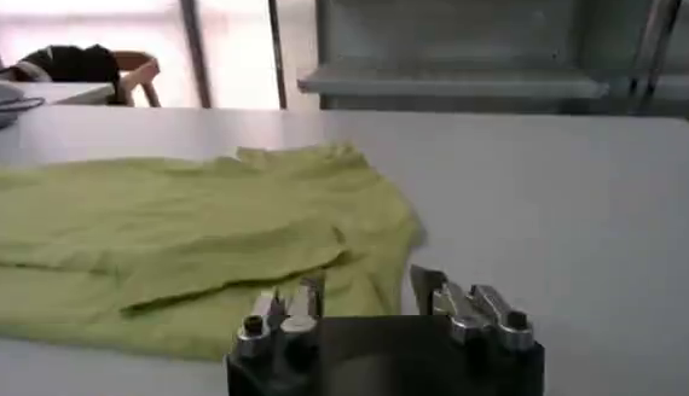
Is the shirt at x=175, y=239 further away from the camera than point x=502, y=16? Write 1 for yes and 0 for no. 0
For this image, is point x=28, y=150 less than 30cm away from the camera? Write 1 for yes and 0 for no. 0
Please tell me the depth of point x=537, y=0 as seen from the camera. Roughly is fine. It's roughly 133cm from the lens.
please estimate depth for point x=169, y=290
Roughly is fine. About 29cm from the camera.
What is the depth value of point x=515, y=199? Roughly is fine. The camera is 40cm from point x=515, y=199.
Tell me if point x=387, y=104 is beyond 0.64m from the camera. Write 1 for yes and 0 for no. 1
